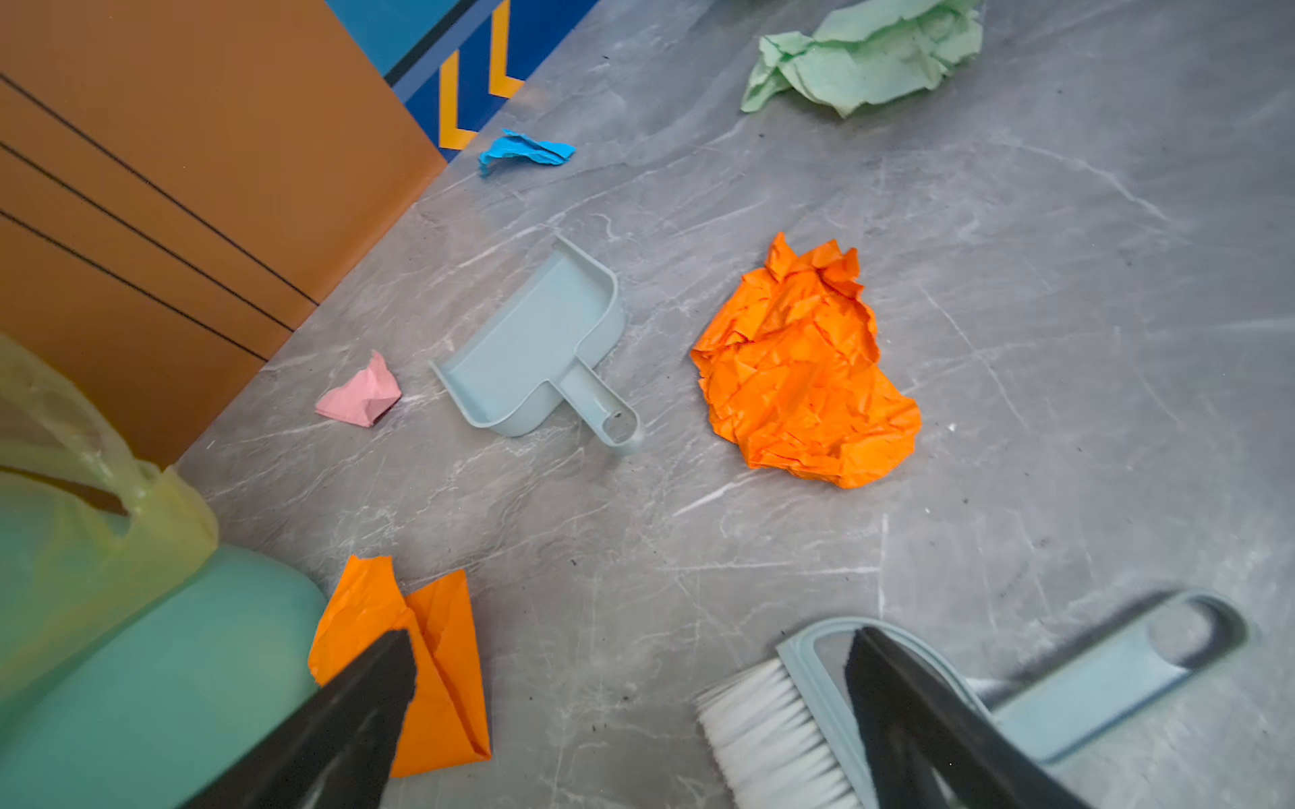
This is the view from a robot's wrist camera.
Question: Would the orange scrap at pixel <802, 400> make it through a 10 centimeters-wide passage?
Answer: yes

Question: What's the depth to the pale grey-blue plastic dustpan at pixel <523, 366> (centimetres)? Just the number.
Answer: 30.1

